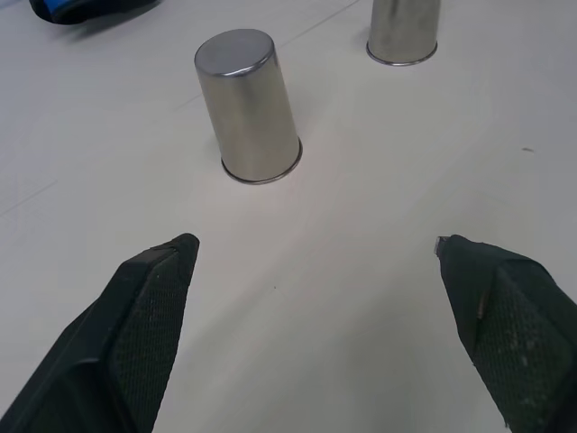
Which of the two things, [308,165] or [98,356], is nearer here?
[98,356]

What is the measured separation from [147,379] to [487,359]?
0.231 ft

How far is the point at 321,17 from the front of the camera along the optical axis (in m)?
0.349

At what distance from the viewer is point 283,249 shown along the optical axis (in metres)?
0.202

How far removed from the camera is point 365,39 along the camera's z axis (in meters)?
0.315

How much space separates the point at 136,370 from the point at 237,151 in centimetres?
16.8

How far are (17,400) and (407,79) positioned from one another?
292 mm

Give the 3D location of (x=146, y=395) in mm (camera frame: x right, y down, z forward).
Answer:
(-27, 34, 68)

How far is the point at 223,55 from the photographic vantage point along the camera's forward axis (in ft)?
0.617

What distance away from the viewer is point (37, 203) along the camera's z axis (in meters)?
0.258

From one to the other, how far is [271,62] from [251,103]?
0.077 feet

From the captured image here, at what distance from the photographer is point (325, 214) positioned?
0.213 metres

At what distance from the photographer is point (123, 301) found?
0.212ft

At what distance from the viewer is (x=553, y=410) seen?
2.32 inches

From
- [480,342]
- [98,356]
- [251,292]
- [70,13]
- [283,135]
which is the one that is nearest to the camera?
[98,356]

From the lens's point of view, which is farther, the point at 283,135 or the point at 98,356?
the point at 283,135

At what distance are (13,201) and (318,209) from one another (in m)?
0.230

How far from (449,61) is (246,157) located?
187mm

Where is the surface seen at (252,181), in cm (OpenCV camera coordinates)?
(-2.4, -2.4, 23.7)

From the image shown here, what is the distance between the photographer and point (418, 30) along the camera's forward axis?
0.272m

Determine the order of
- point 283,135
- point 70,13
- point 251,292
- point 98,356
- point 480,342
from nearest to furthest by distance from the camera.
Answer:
point 98,356, point 480,342, point 251,292, point 283,135, point 70,13

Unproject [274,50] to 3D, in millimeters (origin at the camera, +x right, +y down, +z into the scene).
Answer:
(-8, -90, 190)

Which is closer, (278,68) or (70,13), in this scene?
(278,68)
